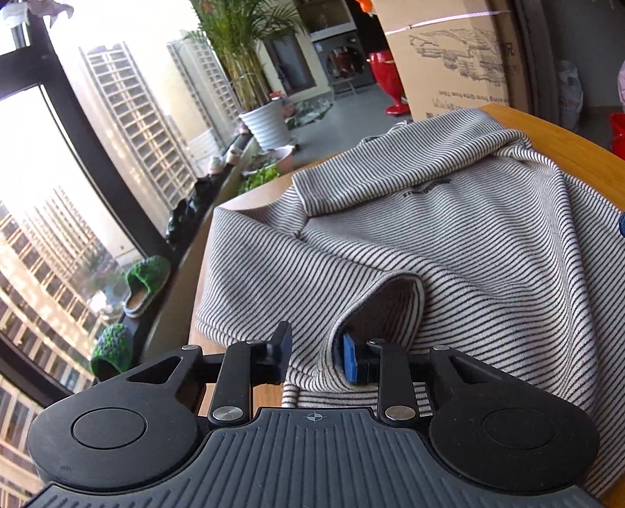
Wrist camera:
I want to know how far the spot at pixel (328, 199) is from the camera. About 0.285 m.
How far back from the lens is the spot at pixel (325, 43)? About 3.118 m.
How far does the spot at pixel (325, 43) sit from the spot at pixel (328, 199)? About 3.981 m.
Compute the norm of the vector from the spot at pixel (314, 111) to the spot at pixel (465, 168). About 3.089 m.
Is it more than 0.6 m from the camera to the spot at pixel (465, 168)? Nope.
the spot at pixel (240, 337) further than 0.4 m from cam Nope.
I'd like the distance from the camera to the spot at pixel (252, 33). About 1.639 m.
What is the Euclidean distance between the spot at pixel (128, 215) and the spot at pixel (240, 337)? About 0.968 m.
